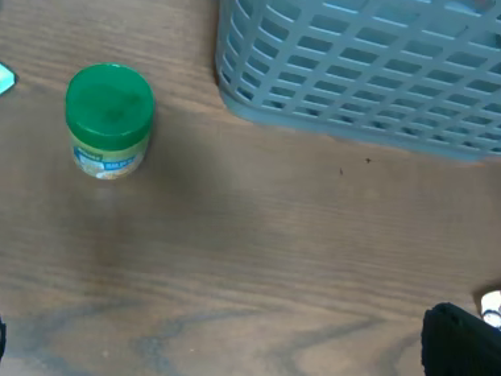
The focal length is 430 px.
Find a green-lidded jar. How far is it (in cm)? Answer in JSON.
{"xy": [110, 102], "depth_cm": 32.0}
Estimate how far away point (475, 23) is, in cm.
27.2
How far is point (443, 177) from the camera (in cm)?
47.3
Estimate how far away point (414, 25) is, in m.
0.280
